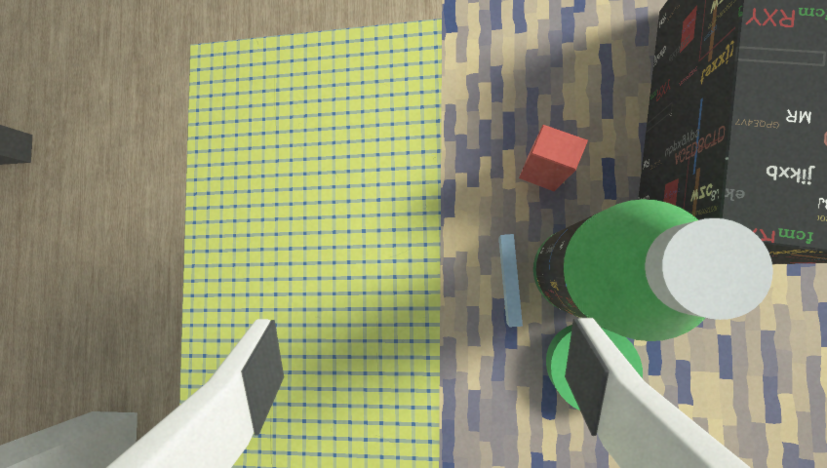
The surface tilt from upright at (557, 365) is 89°.
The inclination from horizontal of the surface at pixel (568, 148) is 0°.
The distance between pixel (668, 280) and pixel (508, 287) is 15.2 cm.
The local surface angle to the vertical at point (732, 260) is 90°.
